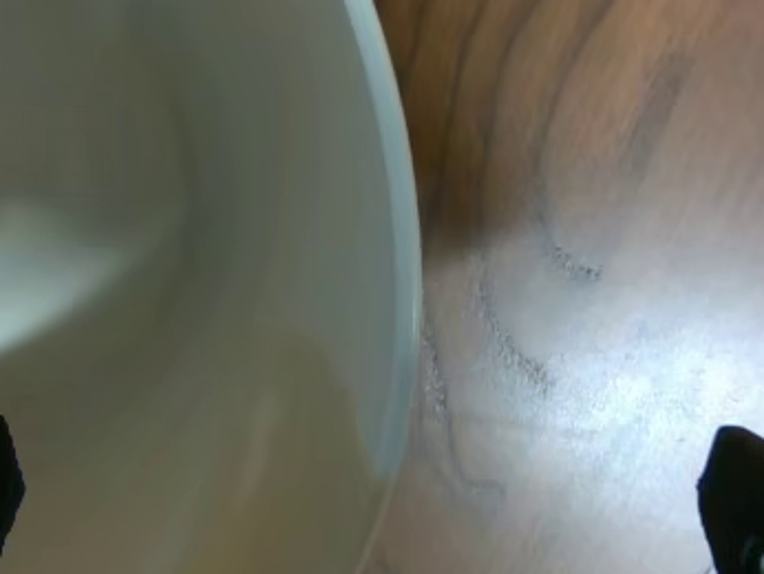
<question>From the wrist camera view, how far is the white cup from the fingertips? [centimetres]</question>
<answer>8.4</answer>
